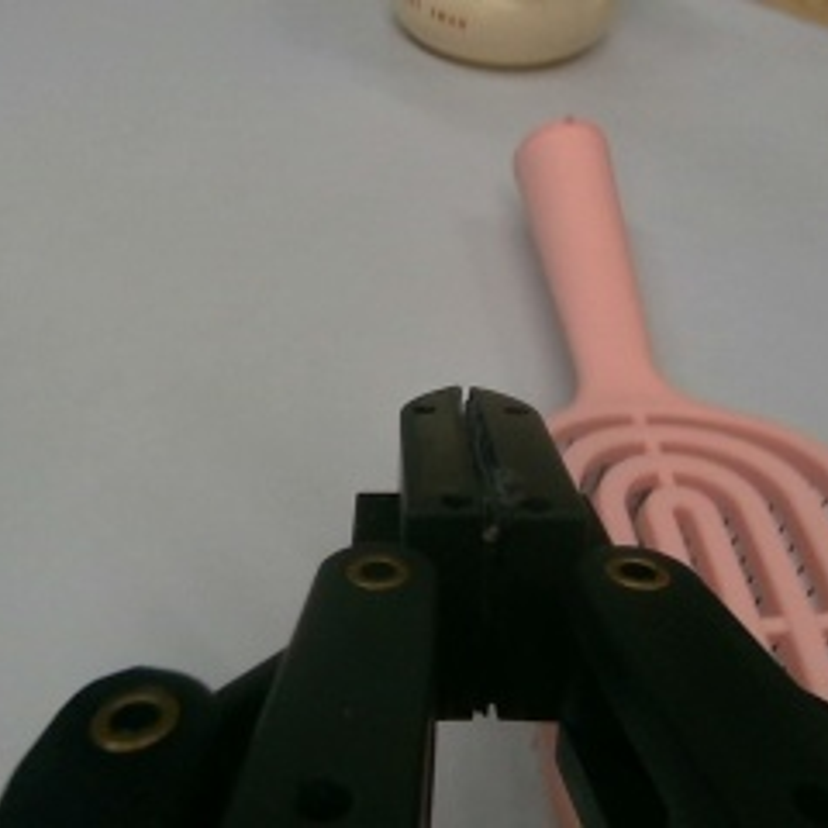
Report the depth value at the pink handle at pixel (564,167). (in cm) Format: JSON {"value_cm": 22.4}
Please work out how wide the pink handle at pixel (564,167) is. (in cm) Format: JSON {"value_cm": 2.2}
